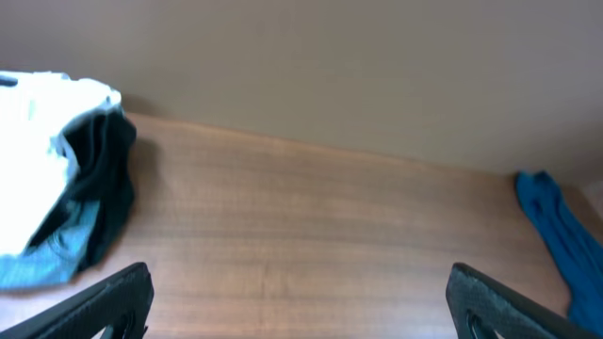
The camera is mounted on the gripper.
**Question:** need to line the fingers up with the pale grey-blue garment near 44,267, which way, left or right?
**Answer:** left

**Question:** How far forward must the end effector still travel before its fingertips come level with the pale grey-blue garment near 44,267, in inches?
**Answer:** 8.1 in from the fingertips.

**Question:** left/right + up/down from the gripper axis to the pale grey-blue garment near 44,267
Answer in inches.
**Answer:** It's 12.3 in left and 7.8 in down in the gripper's frame.

